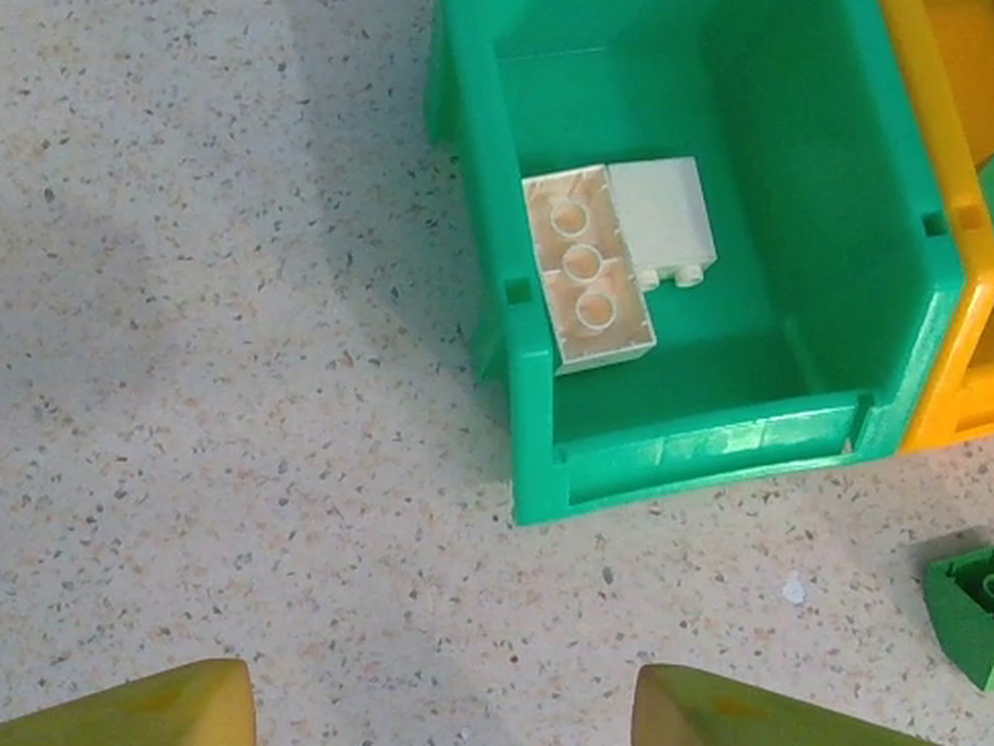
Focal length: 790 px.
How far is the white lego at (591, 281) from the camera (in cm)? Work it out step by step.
Actual size: about 6.5 cm
Endpoints: (570, 172), (608, 362)
Size in the image = sqrt((608 - 570)^2 + (362 - 172)^2) = 194 px
Distance = focal length * actual size / size in the image = 790 * 6.5 / 194 = 26.5 cm
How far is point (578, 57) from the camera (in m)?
0.293
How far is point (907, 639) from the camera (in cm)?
26.2
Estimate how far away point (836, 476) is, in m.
0.271
